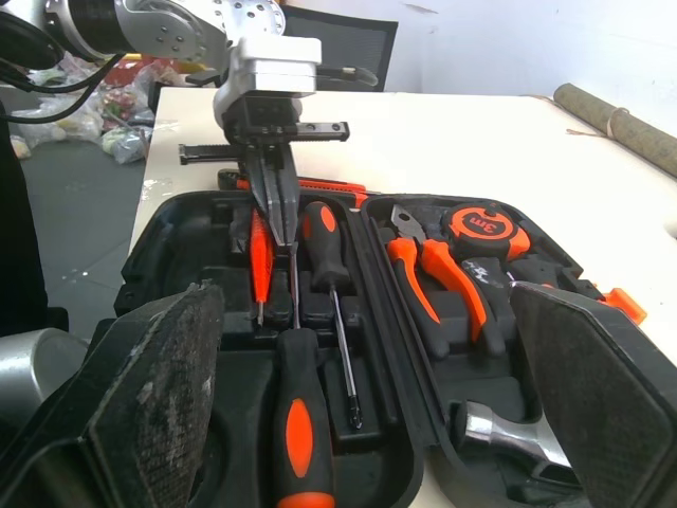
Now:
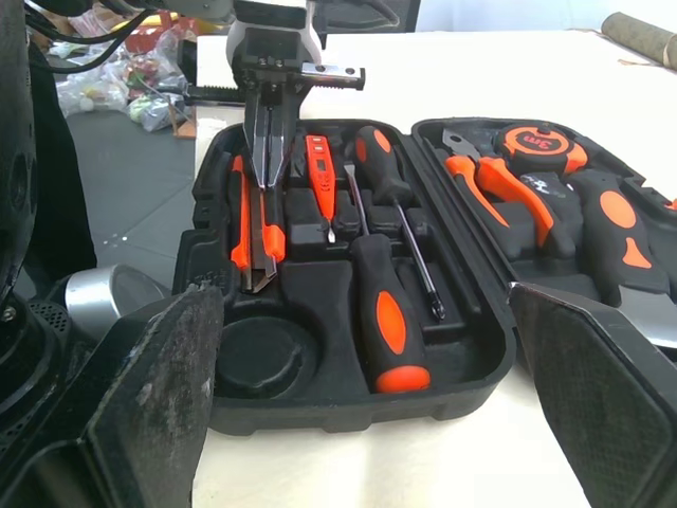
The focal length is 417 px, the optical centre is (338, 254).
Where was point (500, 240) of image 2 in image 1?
[429, 339]
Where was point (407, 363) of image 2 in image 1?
[309, 489]
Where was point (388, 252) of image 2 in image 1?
[313, 349]
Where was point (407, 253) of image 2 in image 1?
[337, 346]
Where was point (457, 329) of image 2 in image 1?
[374, 439]
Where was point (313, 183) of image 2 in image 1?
[252, 263]
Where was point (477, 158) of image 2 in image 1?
[422, 240]
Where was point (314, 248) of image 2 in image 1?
[241, 337]
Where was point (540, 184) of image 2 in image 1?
[480, 272]
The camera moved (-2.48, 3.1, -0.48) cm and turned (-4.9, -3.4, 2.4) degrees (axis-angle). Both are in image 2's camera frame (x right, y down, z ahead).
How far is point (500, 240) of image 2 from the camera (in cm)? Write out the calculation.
In image 1: (429, 339)
Lens distortion: small
Without the rotation = (429, 339) rotated by (4.9, 3.4, -2.4) degrees = (457, 299)
Shift in y = 299 − 240 = 59 px
Pixels from centre = 299 − 254 = 45 px
Depth = (focal length × move down − pixels from centre × move ahead) / shift = (417 × 3.1 − 45 × (-0.48)) / 59 = (1292.7 − (-21.6)) / 59 = 1314.3 / 59 = 22.3 cm
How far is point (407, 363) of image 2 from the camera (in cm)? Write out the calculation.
In image 1: (309, 489)
Lens distortion: small
Without the rotation = (309, 489) rotated by (4.9, 3.4, -2.4) degrees = (343, 444)
Shift in y = 444 − 363 = 81 px
Pixels from centre = 444 − 254 = 190 px
Depth = (focal length × move down − pixels from centre × move ahead) / shift = (417 × 3.1 − 190 × (-0.48)) / 81 = (1292.7 − (-91.2)) / 81 = 1383.9 / 81 = 17.1 cm
